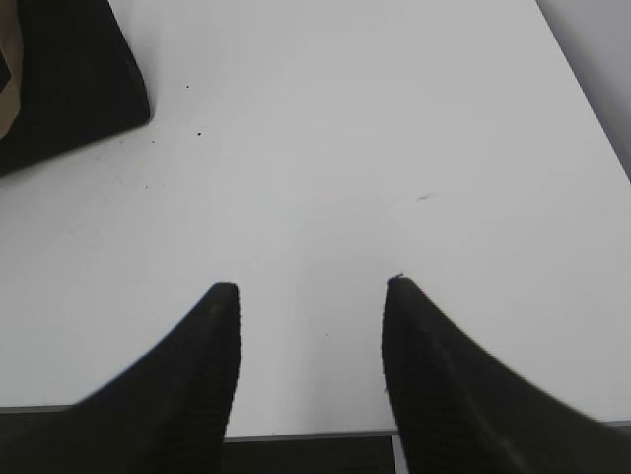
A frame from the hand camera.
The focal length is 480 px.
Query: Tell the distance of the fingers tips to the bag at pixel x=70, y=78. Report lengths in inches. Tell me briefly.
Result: Estimated at 12.7 inches.
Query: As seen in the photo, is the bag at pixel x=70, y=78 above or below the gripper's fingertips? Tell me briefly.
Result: In the photo, the bag at pixel x=70, y=78 is above the gripper's fingertips.
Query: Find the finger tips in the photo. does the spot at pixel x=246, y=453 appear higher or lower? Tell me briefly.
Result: The spot at pixel x=246, y=453 is lower in the photo.
